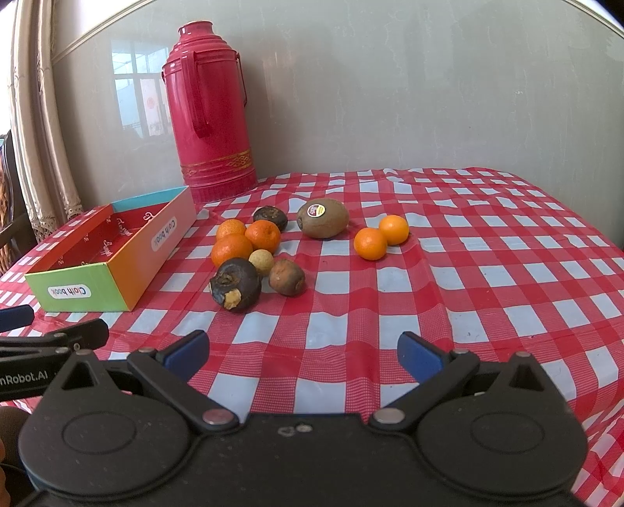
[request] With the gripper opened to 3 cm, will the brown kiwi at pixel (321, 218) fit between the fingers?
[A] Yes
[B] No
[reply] [B]
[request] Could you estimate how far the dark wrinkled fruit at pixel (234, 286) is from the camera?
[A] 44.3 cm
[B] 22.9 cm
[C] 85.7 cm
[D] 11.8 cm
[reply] [B]
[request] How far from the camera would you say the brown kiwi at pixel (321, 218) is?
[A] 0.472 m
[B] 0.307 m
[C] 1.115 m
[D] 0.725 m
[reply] [B]
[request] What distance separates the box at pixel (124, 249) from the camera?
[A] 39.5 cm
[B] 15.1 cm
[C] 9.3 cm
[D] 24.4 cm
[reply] [D]
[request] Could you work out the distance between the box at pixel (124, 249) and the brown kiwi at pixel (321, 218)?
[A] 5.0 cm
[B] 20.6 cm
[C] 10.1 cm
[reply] [B]
